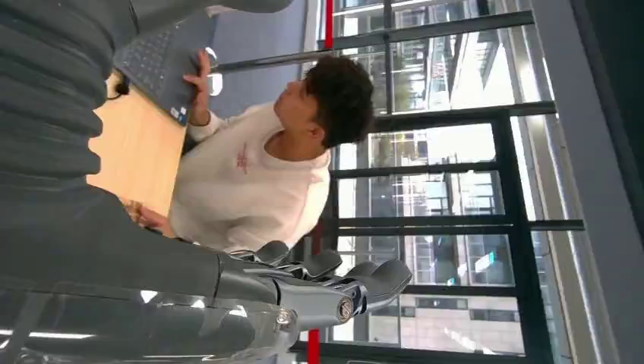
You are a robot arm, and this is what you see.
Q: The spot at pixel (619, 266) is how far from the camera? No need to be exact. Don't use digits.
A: Ninety-two inches
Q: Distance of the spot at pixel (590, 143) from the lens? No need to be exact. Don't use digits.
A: One hundred nine inches
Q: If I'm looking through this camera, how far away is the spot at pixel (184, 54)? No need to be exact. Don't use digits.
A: Thirty-three inches
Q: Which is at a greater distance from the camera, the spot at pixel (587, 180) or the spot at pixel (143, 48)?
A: The spot at pixel (587, 180)
